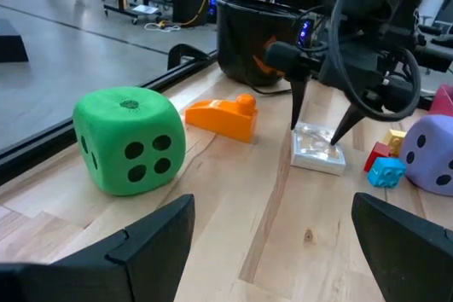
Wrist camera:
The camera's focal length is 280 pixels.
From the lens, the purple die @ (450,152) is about 13 in away.
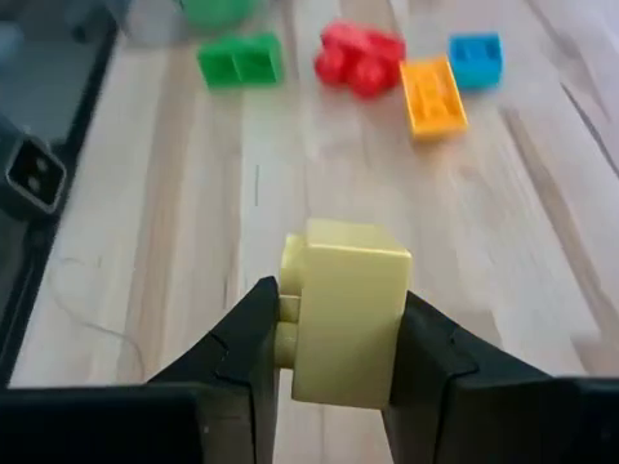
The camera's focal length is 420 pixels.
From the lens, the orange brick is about 11 in away.
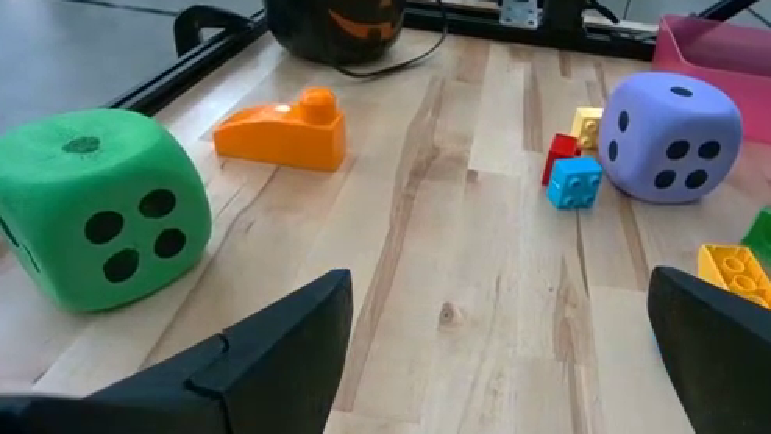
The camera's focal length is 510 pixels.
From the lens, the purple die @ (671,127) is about 14 in away.
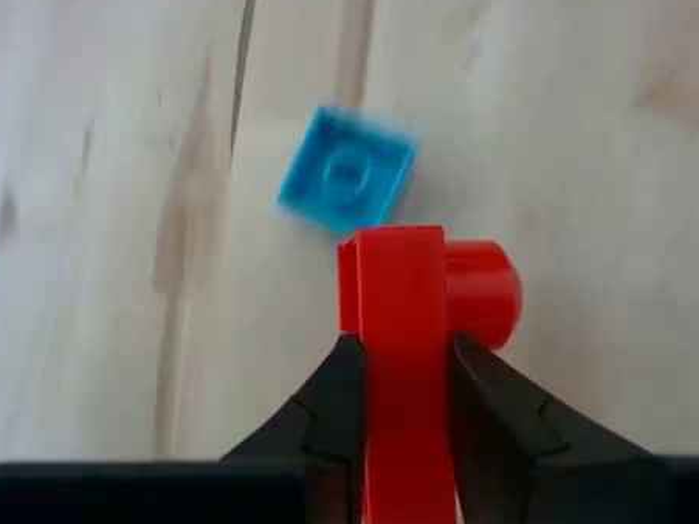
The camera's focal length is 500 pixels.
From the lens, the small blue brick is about 6 in away.
